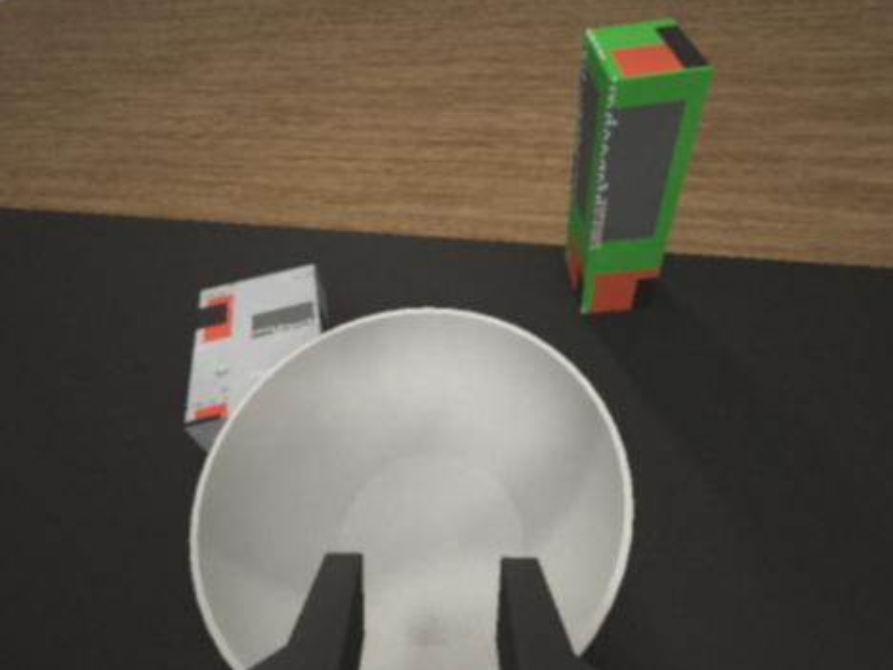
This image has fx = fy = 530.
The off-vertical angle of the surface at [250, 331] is 90 deg.
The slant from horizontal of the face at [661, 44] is 0 deg.
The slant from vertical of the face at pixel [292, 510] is 34 deg.
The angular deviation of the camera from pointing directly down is 40 deg.
